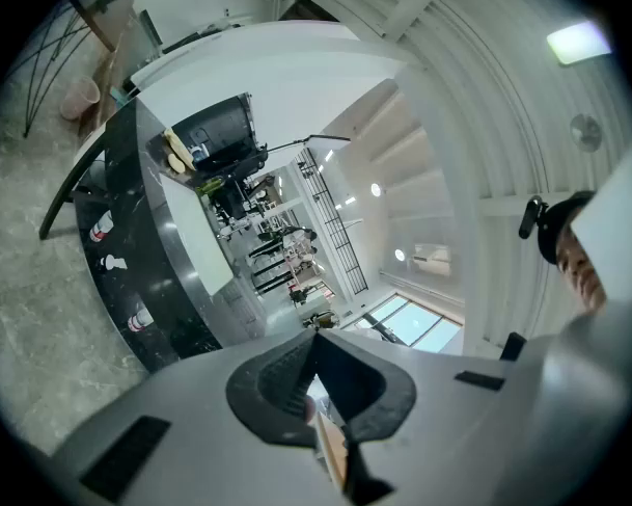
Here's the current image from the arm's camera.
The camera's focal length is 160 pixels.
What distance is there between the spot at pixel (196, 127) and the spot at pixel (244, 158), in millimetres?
771 mm
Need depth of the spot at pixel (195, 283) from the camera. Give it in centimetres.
38 cm
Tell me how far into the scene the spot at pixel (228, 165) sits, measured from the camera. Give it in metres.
1.53 m
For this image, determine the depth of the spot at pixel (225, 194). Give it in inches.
64 in
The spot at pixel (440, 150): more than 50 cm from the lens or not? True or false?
true
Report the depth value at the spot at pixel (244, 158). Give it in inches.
65 in
